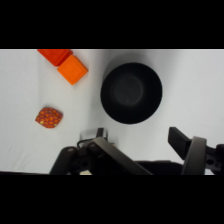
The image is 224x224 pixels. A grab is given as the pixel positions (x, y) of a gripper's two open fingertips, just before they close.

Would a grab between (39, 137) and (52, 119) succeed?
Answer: No

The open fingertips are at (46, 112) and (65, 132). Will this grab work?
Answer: No

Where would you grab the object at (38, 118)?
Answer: [[38, 107], [60, 126]]

